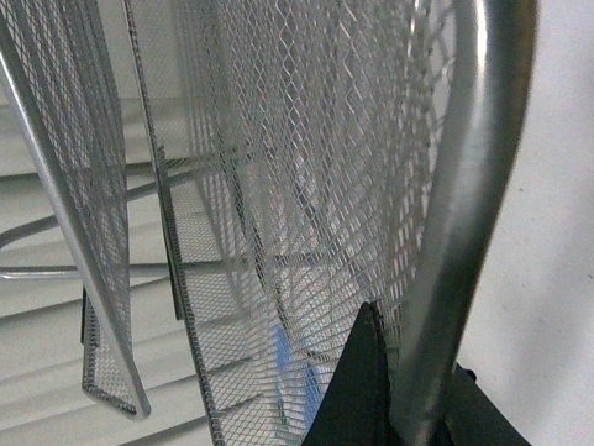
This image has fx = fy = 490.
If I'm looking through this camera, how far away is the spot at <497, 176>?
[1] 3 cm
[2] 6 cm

[2] 6 cm

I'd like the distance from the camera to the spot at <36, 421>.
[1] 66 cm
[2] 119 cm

[1] 66 cm

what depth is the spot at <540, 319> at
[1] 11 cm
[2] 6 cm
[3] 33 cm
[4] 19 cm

[4] 19 cm

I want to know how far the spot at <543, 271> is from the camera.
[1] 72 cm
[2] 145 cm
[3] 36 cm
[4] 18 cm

[4] 18 cm

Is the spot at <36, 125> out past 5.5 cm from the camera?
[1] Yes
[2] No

[1] Yes

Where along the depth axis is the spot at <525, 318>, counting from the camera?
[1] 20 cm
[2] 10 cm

[1] 20 cm

